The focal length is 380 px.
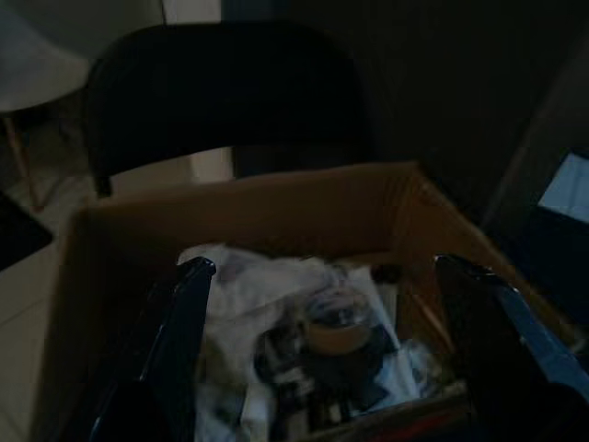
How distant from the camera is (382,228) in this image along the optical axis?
1.896 feet

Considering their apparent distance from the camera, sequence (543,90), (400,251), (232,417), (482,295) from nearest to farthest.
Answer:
(482,295) < (232,417) < (543,90) < (400,251)

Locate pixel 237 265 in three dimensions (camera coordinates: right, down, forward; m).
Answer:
(-0.075, 0.058, 0.475)

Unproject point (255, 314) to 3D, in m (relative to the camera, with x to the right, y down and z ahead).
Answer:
(-0.045, 0.102, 0.404)

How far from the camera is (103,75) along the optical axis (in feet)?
1.506

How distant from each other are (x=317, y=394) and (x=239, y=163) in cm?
49.9

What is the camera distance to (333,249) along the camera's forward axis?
1.878 feet

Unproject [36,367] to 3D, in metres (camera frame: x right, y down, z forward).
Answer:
(-0.188, 0.107, 0.269)

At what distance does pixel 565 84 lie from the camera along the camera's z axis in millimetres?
458

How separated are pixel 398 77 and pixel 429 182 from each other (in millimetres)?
188

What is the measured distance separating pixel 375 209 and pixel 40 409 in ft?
1.426

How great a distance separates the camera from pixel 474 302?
0.088m

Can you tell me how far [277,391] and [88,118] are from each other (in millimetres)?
398

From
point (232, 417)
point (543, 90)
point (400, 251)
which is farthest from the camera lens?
point (400, 251)

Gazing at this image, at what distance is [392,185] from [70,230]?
0.400 m

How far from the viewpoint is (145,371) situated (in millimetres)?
64

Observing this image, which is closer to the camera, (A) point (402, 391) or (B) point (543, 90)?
(A) point (402, 391)

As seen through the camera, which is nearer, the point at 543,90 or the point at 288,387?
the point at 288,387

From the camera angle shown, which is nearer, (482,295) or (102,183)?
(482,295)

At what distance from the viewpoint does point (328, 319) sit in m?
0.423

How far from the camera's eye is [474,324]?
0.286 ft

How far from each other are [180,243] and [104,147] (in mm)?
157

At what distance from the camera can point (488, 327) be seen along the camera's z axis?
0.081 meters
